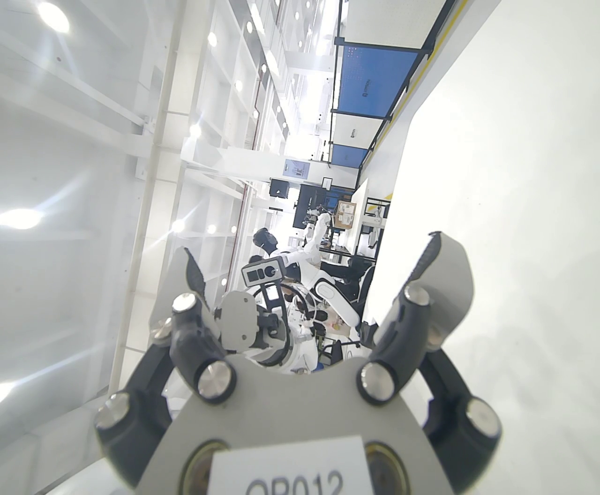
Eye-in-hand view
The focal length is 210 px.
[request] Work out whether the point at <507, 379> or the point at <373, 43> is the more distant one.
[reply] Probably the point at <373, 43>.
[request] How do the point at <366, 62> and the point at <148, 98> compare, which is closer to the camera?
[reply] The point at <366, 62> sits closer.
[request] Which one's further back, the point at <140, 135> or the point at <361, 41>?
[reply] Looks like the point at <140, 135>.
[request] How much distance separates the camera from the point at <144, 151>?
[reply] The point at <144, 151> sits about 2.97 m away.
